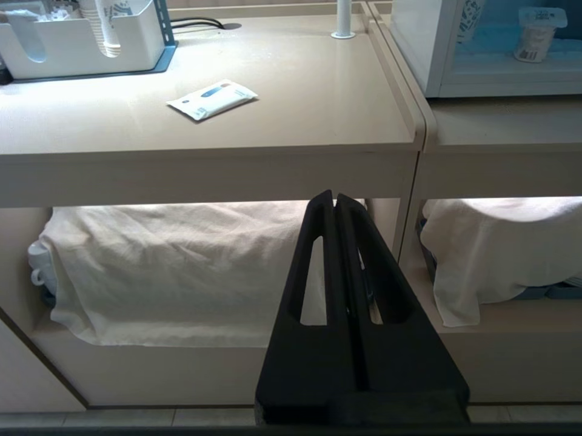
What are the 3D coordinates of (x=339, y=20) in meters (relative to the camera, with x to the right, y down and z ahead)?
(0.110, -0.444, 0.886)

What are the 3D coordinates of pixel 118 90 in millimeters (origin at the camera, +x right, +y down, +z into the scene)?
(-314, -233, 728)

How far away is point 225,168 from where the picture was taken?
57.3 cm

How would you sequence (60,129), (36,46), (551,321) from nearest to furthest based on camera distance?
(60,129) < (36,46) < (551,321)

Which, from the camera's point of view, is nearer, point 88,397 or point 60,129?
point 60,129

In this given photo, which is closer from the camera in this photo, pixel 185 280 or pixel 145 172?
pixel 145 172

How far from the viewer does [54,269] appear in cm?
89.1

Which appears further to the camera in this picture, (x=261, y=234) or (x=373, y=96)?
(x=261, y=234)

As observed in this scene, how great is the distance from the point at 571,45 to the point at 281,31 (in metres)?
0.602

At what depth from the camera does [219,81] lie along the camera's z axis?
28.93 inches

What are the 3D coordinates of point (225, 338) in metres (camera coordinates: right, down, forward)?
(-0.148, 0.273, 0.895)

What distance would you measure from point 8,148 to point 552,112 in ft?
2.661

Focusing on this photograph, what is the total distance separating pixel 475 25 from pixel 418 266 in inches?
21.97

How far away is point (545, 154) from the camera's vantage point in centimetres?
54.3

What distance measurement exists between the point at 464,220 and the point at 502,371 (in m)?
0.445

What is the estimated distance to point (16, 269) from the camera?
87.7 cm

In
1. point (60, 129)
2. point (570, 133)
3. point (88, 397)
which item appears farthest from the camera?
point (88, 397)

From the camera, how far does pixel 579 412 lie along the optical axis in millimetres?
1096

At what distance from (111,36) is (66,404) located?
3.235ft

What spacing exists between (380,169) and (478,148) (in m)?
0.136

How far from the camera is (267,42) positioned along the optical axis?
0.897 m

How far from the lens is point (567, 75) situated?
588 mm

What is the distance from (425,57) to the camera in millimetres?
604
